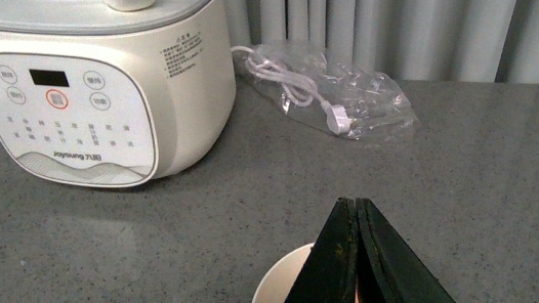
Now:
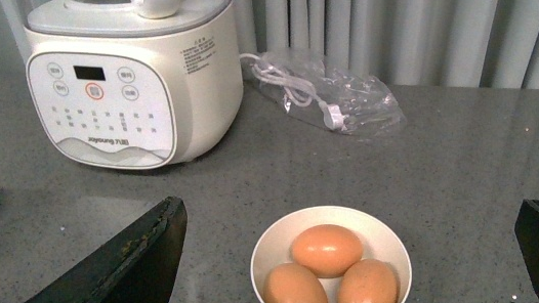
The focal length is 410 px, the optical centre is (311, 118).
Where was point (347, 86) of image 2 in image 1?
[353, 84]
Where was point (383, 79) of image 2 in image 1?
[392, 74]
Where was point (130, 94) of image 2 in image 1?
[100, 103]
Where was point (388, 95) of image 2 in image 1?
[399, 95]
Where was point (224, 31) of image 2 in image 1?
[213, 24]
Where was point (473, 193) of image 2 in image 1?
[501, 212]
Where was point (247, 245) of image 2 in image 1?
[243, 281]
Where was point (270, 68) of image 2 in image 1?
[265, 62]
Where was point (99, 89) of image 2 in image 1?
[63, 97]
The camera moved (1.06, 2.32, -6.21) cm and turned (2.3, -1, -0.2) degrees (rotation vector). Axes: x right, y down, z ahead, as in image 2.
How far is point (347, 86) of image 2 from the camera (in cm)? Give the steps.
Same point in image 1: (353, 84)
Lens distortion: small
Corrected for the turn = (353, 84) rotated by (-2.3, 1, 0.2) degrees = (360, 101)
Shift in y = 101 − 86 = 15 px
Pixels from centre = 101 − 118 = -17 px
Depth = (focal length × move down − pixels from centre × move ahead) / shift = (410 × 2.32 − (-17) × (-6.21)) / 15 = (951.2 − 105.57) / 15 = 845.63 / 15 = 56.4 cm
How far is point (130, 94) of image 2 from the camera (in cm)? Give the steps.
Same point in image 1: (100, 103)
Lens distortion: small
Corrected for the turn = (100, 103) rotated by (-2.3, 1, 0.2) degrees = (109, 119)
Shift in y = 119 − 94 = 25 px
Pixels from centre = 119 − 118 = 1 px
Depth = (focal length × move down − pixels from centre × move ahead) / shift = (410 × 2.32 − 1 × (-6.21)) / 25 = (951.2 − (-6.21)) / 25 = 957.41 / 25 = 38.3 cm
